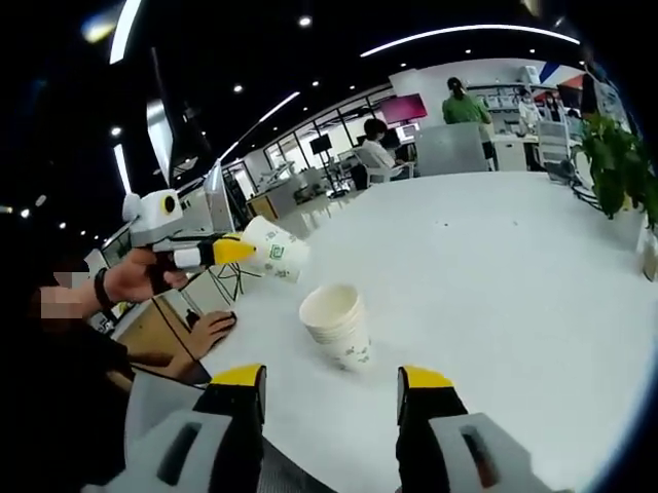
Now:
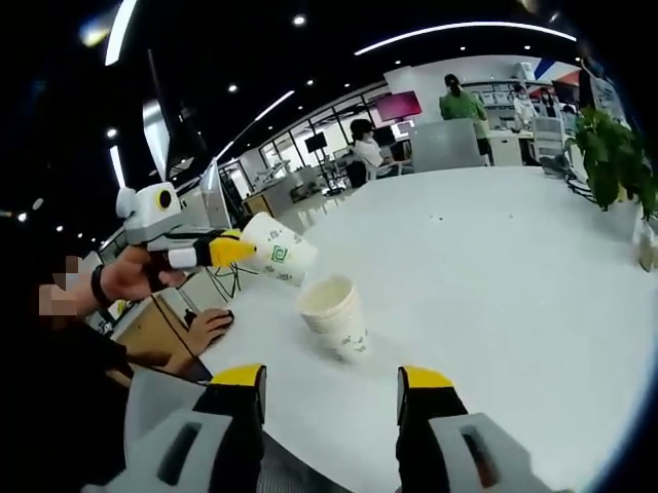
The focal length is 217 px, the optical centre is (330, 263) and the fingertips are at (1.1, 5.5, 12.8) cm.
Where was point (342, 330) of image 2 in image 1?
[346, 341]
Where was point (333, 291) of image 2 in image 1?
[338, 303]
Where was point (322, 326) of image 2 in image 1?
[325, 337]
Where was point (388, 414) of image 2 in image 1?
[387, 416]
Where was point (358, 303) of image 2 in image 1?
[363, 314]
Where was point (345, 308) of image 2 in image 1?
[350, 320]
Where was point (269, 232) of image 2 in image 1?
[267, 233]
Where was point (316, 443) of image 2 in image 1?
[315, 445]
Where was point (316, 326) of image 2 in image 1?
[319, 336]
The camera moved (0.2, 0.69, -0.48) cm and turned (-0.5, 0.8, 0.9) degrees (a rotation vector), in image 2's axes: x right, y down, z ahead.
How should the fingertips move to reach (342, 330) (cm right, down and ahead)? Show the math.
Same point in image 1: (346, 341)
Lens distortion: small
Without the rotation = (346, 341) rotated by (0.5, -0.8, -0.9) degrees = (344, 339)
Shift in y = 339 - 330 = 9 px, too small to triangulate
Depth by eye ≈ 24.2 cm
Right of the camera ≈ 1.4 cm
Down from the camera ≈ 7.8 cm
From the fingertips = (right, down, depth) - fingertips = (1.4, 7.8, 24.2) - (1.1, 5.5, 12.8) = (0.3, 2.3, 11.4) cm
Between the fingers? no
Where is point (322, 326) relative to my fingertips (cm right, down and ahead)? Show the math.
Same point in image 1: (325, 337)
Lens distortion: small
Without the rotation = (325, 337) rotated by (0.5, -0.8, -0.9) degrees = (323, 335)
Shift in y = 335 - 326 = 9 px, too small to triangulate
Depth by eye ≈ 23.7 cm
Right of the camera ≈ -0.9 cm
Down from the camera ≈ 7.1 cm
From the fingertips = (right, down, depth) - fingertips = (-0.9, 7.1, 23.7) - (1.1, 5.5, 12.8) = (-2.0, 1.6, 10.9) cm
Between the fingers? no
